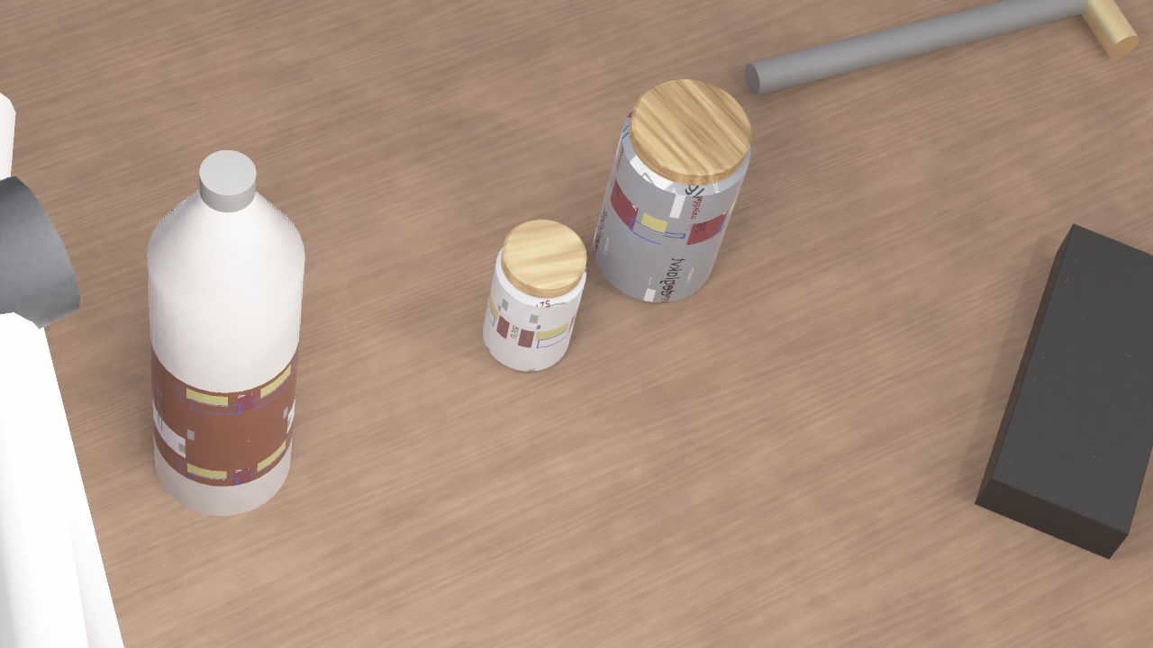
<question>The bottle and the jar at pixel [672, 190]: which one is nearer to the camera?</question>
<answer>bottle</answer>
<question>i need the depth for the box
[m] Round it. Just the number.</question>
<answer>1.5</answer>
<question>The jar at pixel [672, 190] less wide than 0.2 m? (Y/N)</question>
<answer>Y</answer>
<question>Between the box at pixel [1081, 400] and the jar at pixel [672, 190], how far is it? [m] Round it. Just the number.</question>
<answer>0.3</answer>
